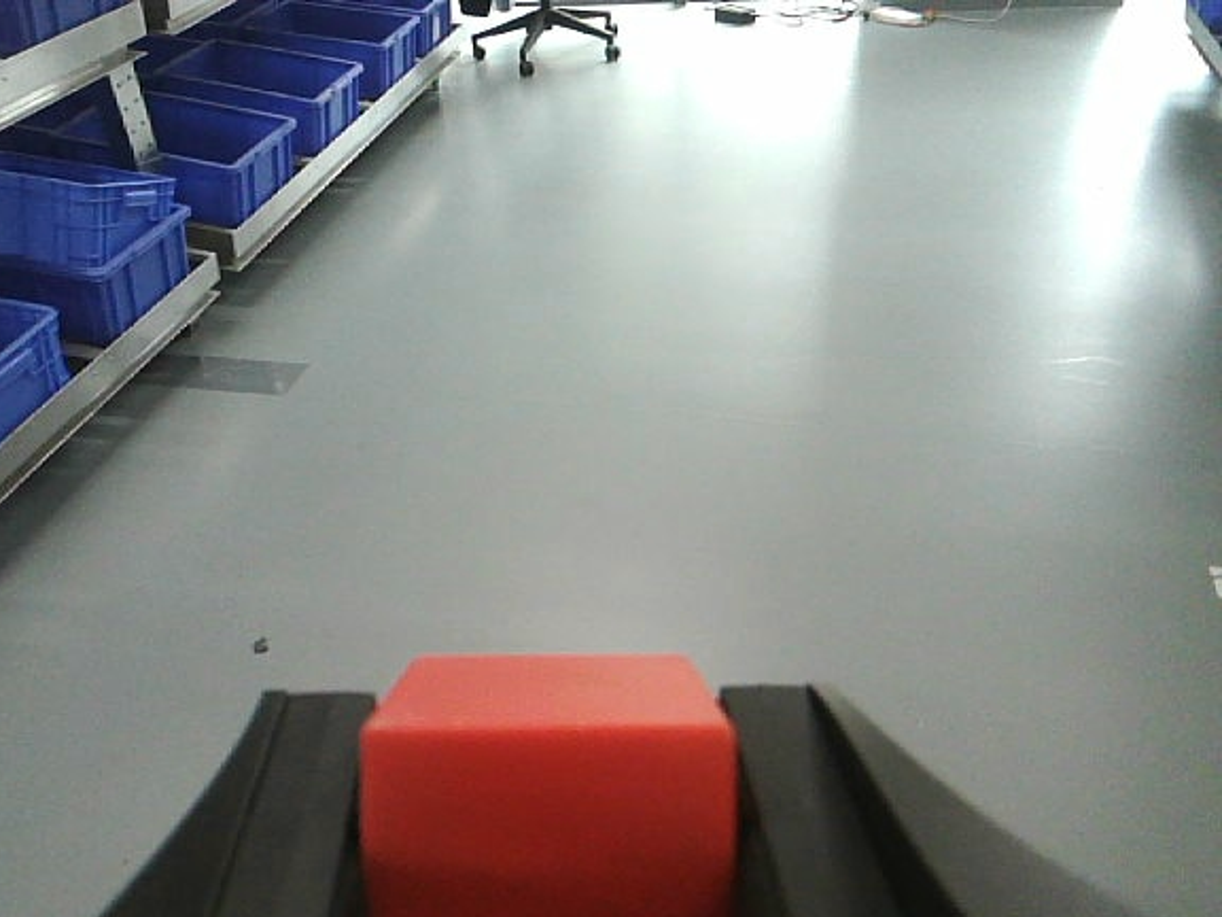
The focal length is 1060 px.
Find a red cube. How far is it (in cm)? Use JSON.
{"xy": [550, 797], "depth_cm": 9.3}
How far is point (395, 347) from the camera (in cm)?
229.8
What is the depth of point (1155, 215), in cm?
243.0
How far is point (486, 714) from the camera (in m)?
0.094
